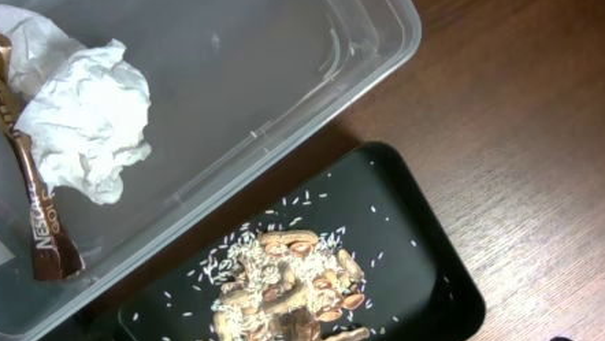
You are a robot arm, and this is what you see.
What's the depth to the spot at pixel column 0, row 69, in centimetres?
approx. 29.1 centimetres
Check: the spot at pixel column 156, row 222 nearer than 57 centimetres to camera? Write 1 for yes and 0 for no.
1
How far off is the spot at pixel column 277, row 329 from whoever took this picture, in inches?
approx. 14.7 inches
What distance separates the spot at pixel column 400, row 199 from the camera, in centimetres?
approx. 37.5 centimetres
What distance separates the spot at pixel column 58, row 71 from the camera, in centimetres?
approx. 28.5 centimetres
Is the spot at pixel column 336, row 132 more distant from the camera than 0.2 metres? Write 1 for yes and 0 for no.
1
